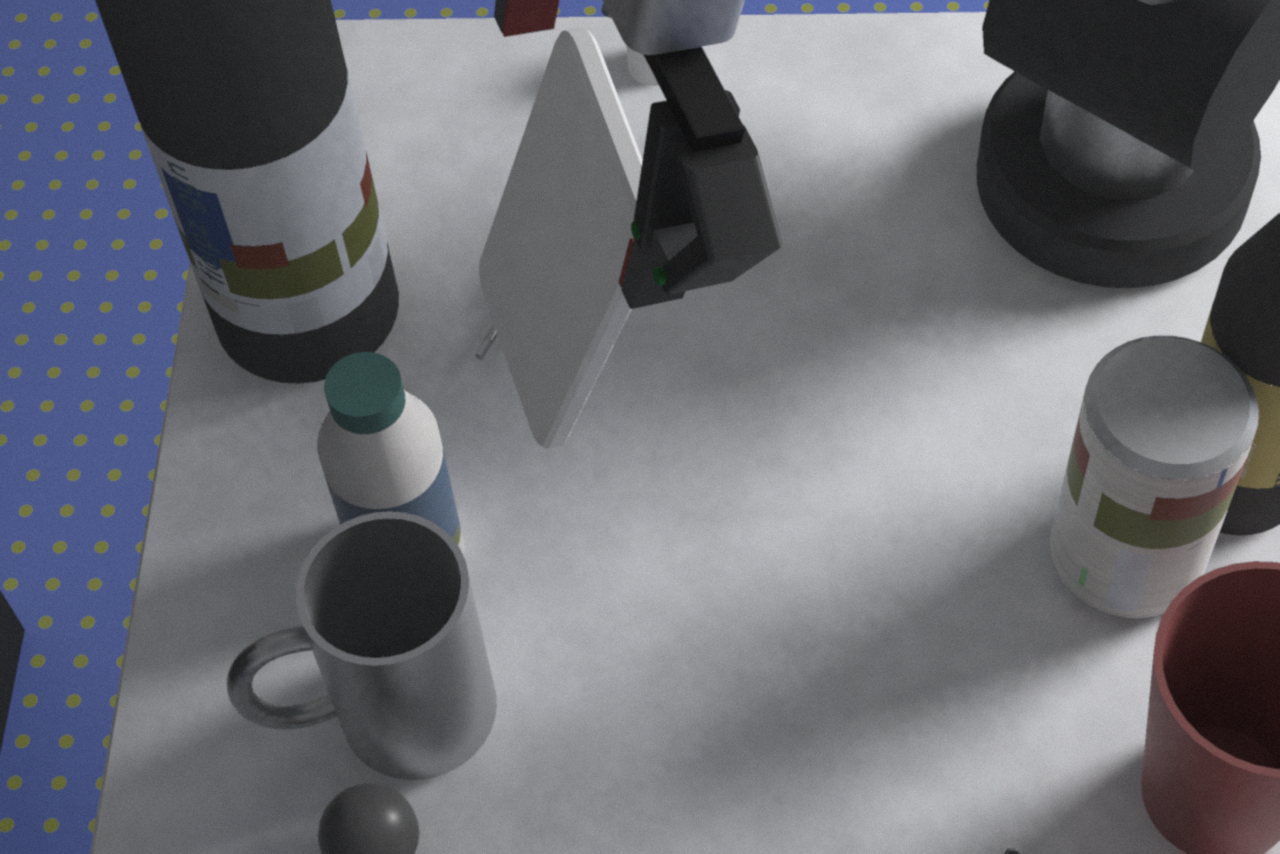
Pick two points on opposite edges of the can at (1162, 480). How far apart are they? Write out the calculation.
Physical size ≈ 6.4 cm
Opposite edges: (1070, 450), (1229, 503)
Size in the image = √((1229 - 1070)² + (503 - 450)²) = 168 px
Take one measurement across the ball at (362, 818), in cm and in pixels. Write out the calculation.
Physical size ≈ 3.7 cm
Opposite edges: (321, 818), (416, 818)
Size in the image = 416 - 321 = 95 px
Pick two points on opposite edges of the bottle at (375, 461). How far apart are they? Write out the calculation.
Physical size ≈ 4.8 cm
Opposite edges: (324, 473), (442, 446)
Size in the image = √((442 - 324)² + (473 - 446)²) = 121 px
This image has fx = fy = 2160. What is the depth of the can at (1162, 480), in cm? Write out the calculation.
Distance from the camera = focal length · physical size / size in the image = 2160 · 6.4 / 168 = 82.3 cm
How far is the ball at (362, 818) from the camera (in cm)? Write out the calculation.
Distance from the camera = focal length · physical size / size in the image = 2160 · 3.7 / 95 = 84.1 cm
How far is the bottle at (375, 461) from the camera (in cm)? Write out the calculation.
Distance from the camera = focal length · physical size / size in the image = 2160 · 4.8 / 121 = 85.7 cm
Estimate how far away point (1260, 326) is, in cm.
81.7
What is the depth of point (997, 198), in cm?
100.6
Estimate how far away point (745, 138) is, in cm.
51.3
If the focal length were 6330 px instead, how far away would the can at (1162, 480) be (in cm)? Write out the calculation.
Distance from the camera = focal length · physical size / size in the image = 6330 · 6.4 / 168 = 241.1 cm
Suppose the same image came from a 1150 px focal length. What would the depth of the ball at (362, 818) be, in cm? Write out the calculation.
Distance from the camera = focal length · physical size / size in the image = 1150 · 3.7 / 95 = 44.8 cm
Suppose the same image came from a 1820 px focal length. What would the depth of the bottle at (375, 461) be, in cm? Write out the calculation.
Distance from the camera = focal length · physical size / size in the image = 1820 · 4.8 / 121 = 72.2 cm
